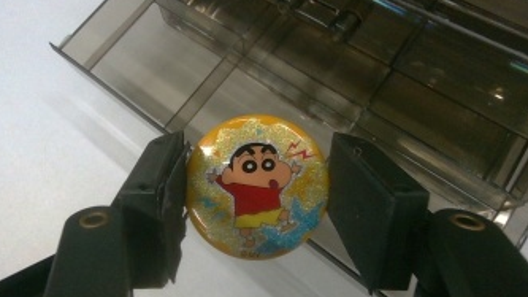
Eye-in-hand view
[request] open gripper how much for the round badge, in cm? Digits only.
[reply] 3.5
